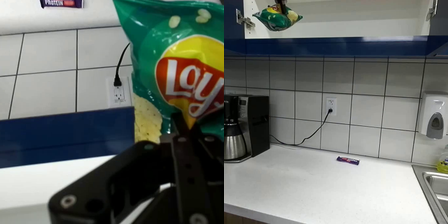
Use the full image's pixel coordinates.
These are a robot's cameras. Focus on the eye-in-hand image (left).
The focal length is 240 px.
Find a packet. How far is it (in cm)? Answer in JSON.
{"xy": [222, 36], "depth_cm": 13.6}
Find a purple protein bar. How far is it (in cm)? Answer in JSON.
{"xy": [62, 2], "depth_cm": 83.3}
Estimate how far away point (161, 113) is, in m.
0.159
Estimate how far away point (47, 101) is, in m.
0.786
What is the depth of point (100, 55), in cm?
87.7
